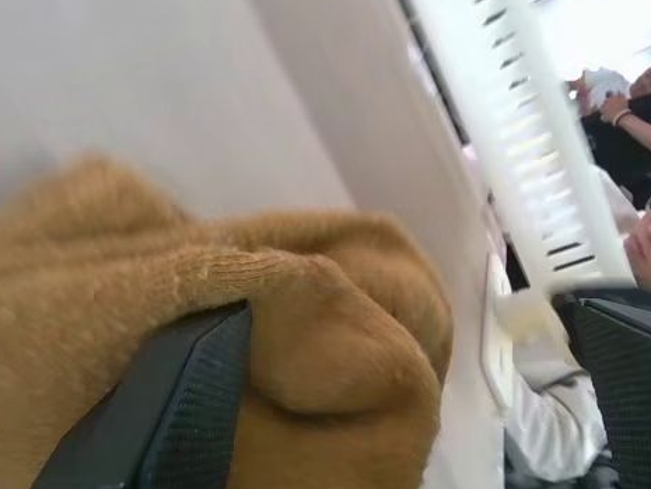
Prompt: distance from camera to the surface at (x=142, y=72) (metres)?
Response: Estimated at 0.171 metres.

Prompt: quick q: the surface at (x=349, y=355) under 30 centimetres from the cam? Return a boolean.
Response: true

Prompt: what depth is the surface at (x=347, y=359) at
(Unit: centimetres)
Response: About 10.7 centimetres from the camera.

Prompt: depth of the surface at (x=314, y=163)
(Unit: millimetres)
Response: 256 millimetres from the camera.

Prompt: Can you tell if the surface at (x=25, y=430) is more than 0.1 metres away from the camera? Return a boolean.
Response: false

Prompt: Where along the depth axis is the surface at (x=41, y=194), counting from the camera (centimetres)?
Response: The depth is 10.9 centimetres.

